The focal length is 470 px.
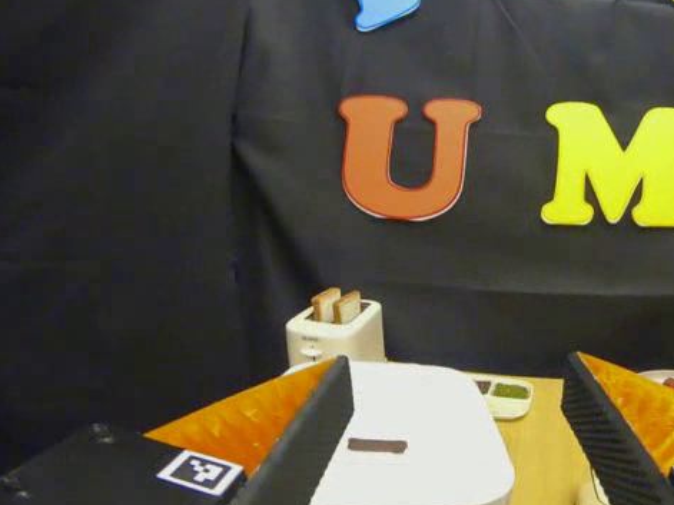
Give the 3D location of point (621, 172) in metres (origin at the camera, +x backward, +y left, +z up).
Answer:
(-0.807, -0.593, 0.177)

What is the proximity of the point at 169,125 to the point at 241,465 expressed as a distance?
36.20 inches

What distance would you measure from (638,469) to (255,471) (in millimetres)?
83

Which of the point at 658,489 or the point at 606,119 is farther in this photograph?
the point at 606,119

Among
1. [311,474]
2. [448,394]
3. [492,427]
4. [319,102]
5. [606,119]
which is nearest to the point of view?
[311,474]

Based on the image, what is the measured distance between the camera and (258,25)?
98.0 cm

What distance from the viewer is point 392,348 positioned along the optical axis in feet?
3.364

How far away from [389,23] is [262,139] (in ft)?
1.383

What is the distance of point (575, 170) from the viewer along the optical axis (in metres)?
0.844

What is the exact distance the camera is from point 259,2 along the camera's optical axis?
38.25 inches

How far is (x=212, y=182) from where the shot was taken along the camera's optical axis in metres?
1.004

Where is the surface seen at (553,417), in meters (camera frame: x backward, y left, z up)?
(-0.686, -0.341, -0.344)

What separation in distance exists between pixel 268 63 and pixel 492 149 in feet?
1.879

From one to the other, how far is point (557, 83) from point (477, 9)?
271mm

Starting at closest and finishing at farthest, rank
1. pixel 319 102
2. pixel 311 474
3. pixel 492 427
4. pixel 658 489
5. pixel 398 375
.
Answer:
pixel 658 489 → pixel 311 474 → pixel 492 427 → pixel 398 375 → pixel 319 102

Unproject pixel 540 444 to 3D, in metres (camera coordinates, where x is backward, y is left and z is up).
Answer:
(-0.611, -0.282, -0.359)

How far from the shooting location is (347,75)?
0.964 meters

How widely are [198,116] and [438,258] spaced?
630 millimetres

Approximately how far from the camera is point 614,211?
825 millimetres

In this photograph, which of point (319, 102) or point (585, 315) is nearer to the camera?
point (585, 315)

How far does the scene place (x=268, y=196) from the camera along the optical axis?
1.038 metres

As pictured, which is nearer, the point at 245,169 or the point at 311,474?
the point at 311,474

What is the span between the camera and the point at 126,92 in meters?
0.786
